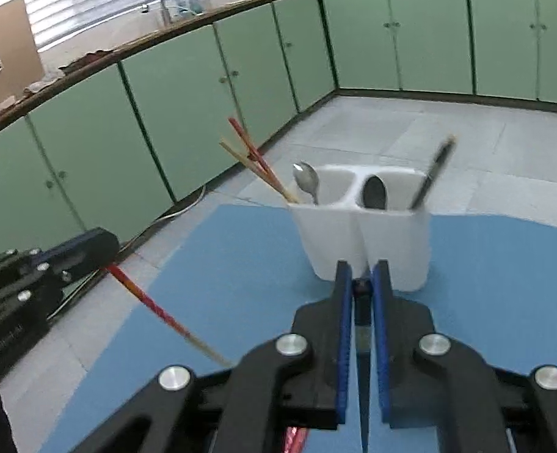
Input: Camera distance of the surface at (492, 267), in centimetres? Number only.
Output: 38.5
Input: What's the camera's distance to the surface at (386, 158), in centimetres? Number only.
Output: 160.4
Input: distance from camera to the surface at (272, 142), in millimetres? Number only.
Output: 2059
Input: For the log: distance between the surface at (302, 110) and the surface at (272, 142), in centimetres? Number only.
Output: 28.8
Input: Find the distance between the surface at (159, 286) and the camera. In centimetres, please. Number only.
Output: 54.0
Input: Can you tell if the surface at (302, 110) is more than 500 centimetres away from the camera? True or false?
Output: false
